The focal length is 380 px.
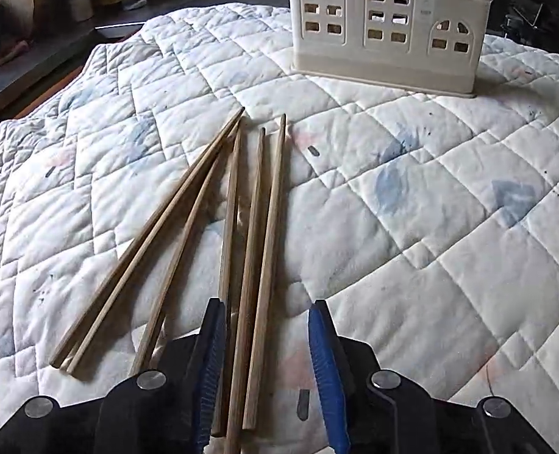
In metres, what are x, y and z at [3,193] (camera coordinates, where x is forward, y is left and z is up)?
(0.273, 0.249, 0.029)

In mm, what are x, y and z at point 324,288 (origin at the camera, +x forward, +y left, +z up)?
(197, -24, -33)

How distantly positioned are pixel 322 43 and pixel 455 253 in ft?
0.798

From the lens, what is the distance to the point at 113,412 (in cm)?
6.5

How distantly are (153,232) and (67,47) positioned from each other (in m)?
0.667

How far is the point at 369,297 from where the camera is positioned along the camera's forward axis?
192 mm

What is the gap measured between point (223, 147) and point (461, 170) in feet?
0.596

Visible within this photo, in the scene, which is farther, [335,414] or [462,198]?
[462,198]

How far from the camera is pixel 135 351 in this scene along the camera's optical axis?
0.175 metres

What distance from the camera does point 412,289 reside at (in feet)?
0.631

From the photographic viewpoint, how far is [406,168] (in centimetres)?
25.9

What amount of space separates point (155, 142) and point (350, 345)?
0.255m

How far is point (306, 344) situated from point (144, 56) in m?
0.433

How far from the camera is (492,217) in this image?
223mm

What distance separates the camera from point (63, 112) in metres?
0.366

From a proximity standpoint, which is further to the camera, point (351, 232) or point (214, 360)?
point (351, 232)

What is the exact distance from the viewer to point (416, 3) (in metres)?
0.275

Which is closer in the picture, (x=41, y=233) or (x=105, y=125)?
(x=41, y=233)

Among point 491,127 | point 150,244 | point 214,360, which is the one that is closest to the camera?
point 214,360

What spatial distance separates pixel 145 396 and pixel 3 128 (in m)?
0.403

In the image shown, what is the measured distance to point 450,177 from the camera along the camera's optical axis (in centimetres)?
25.1

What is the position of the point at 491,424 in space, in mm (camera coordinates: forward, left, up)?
(61, -45, -41)

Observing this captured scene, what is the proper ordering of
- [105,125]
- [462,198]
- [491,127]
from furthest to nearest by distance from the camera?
[105,125] → [491,127] → [462,198]
